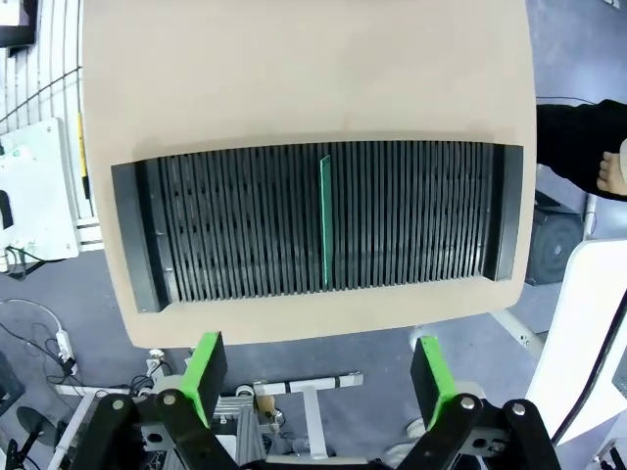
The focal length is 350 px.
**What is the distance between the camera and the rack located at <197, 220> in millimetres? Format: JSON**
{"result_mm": 387}

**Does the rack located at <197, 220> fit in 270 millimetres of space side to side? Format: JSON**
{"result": true}

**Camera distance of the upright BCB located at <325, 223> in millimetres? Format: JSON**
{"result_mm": 392}

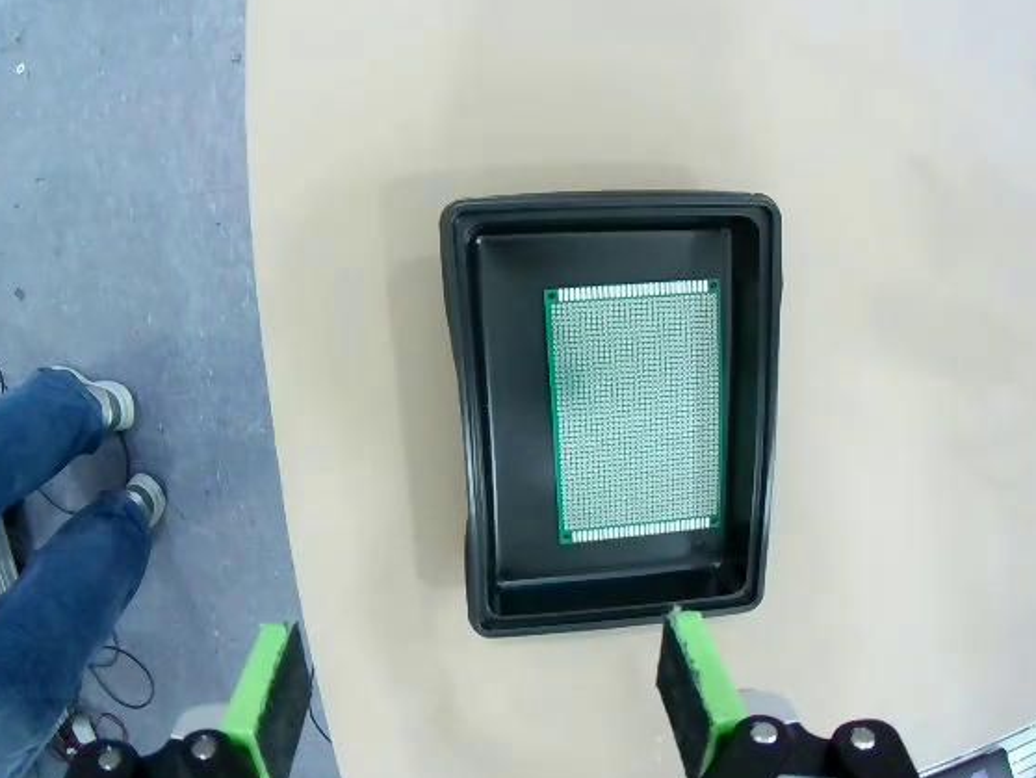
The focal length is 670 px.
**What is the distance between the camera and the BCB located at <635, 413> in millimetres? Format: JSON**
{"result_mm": 297}

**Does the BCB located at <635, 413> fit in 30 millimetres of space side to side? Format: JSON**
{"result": false}

